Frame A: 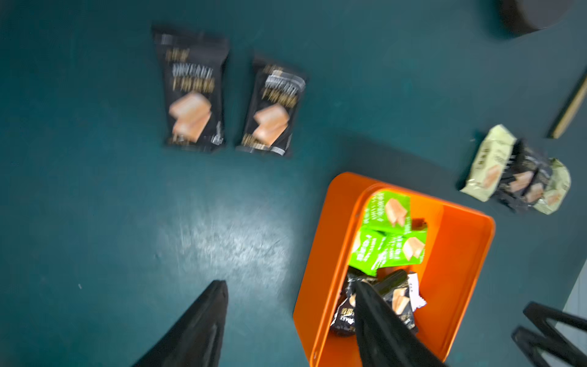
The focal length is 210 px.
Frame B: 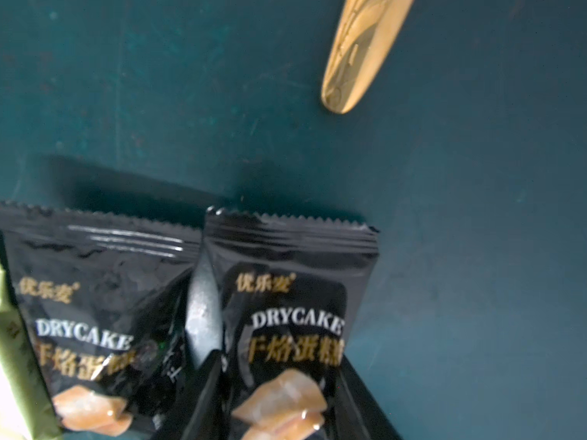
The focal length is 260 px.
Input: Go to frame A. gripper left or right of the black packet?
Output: Right
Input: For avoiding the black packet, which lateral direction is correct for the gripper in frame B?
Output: Right
